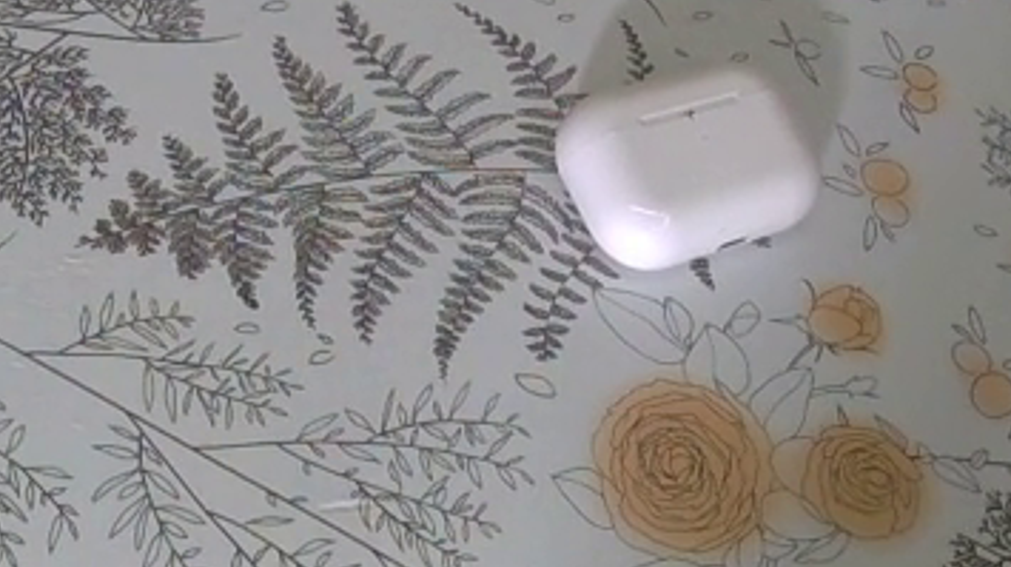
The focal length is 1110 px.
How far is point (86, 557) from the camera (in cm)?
21.3
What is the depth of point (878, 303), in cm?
26.6
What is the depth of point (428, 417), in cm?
23.6
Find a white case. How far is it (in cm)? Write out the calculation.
Position in the image: (687, 163)
Edge pixels: (573, 201), (796, 131)
Span in pixels = √((796 − 573)² + (201 − 131)²) = 234 px
True span ≈ 5.5 cm
Distance = focal length × true span / span in pixels = 1110 × 5.5 / 234 = 26.1 cm
